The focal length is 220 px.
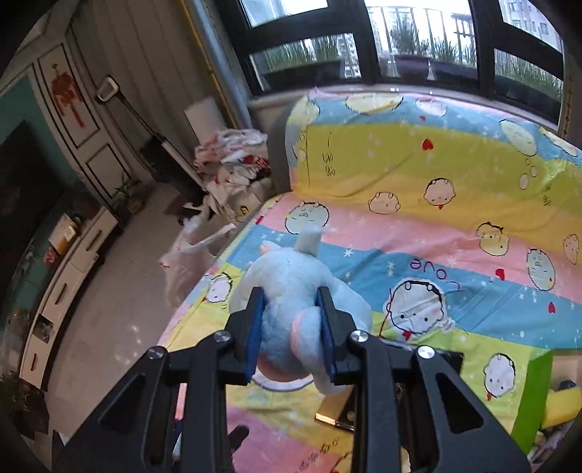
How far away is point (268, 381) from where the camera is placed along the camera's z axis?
300mm

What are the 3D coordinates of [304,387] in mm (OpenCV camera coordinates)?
(17, 226, 284)

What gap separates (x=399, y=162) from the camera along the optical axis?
42.1 cm

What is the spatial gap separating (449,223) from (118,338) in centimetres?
162.1

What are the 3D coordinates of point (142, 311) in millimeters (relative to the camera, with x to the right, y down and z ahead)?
(-875, 424, 1031)

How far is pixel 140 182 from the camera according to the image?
1856 millimetres

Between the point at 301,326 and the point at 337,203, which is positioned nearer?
the point at 301,326

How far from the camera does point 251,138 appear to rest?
62.2 cm

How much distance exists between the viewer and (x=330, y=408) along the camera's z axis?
18.9cm

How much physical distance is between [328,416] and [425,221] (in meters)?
0.404

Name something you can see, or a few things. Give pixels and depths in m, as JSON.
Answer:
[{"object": "bedsheet", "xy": [418, 233], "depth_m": 0.395}, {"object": "plush toy", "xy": [295, 291], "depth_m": 0.110}]

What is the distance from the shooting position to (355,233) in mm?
444

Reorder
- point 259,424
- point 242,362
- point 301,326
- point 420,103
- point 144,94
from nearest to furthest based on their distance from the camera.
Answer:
point 242,362
point 301,326
point 259,424
point 420,103
point 144,94

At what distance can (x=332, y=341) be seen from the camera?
7.6 centimetres

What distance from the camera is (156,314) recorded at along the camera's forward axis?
0.992 m

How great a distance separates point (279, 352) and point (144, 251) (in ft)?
5.473

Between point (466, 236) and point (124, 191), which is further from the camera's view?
point (124, 191)

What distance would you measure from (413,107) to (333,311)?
0.516 meters
